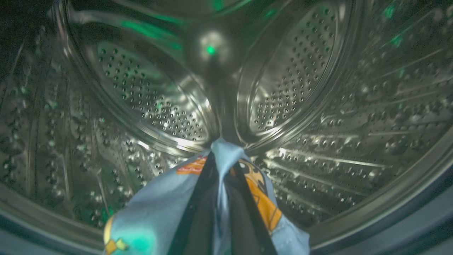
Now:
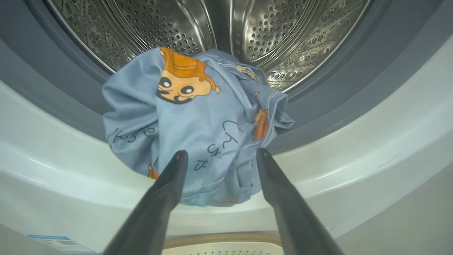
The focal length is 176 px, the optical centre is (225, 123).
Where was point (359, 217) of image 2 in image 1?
out of view
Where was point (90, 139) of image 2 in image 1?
out of view
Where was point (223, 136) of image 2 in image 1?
out of view
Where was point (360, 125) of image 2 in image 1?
out of view
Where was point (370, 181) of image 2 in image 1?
out of view
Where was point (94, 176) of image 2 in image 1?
out of view
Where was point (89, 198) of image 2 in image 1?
out of view
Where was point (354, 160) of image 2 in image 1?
out of view
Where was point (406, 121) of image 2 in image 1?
out of view
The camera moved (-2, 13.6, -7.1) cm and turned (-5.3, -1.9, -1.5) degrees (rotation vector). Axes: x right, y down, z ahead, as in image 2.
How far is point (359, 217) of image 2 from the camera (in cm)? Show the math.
In image 1: out of view, so can't triangulate
Depth by eye ≈ 24.5 cm
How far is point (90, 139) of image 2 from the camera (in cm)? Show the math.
In image 1: out of view, so can't triangulate
Depth by eye ≈ 14.0 cm
